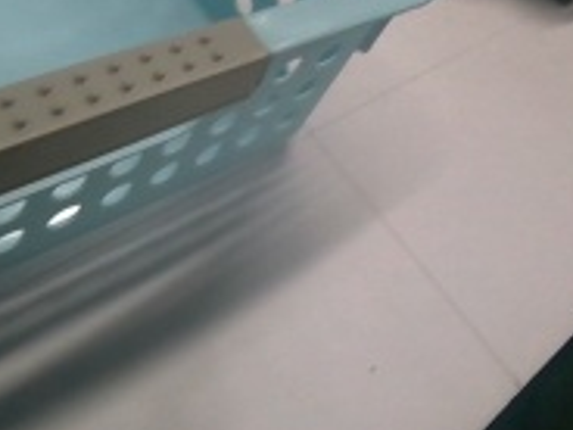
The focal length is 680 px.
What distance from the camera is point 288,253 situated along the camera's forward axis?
8.16 inches

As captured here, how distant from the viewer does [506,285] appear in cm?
22.9

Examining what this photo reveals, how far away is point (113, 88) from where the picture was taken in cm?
11.4

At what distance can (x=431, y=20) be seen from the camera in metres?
0.285

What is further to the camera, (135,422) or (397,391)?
(397,391)

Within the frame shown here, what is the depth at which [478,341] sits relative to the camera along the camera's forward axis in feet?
0.703

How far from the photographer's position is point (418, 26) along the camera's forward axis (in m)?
0.280

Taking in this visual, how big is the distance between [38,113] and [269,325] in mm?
104

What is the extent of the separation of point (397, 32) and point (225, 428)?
0.174m

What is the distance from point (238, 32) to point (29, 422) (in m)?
0.105

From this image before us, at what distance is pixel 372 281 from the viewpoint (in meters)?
0.212

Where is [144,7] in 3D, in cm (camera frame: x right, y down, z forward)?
(-5.0, -7.3, 23.5)

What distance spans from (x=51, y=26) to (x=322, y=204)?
10.6 centimetres

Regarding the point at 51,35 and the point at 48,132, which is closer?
the point at 48,132

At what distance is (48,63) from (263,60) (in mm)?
111

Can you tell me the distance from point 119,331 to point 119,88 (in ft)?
0.278

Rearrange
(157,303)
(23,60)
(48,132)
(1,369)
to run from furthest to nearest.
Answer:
(23,60) > (157,303) > (1,369) > (48,132)

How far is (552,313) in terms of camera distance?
230 millimetres

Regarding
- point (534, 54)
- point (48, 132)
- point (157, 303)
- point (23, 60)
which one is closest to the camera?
point (48, 132)

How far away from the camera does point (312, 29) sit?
136 mm

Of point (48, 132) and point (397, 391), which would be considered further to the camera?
point (397, 391)

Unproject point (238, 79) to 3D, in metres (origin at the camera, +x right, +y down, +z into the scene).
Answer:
(-0.009, -0.026, 0.129)

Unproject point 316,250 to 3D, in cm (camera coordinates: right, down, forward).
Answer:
(0.9, 1.1, 21.1)
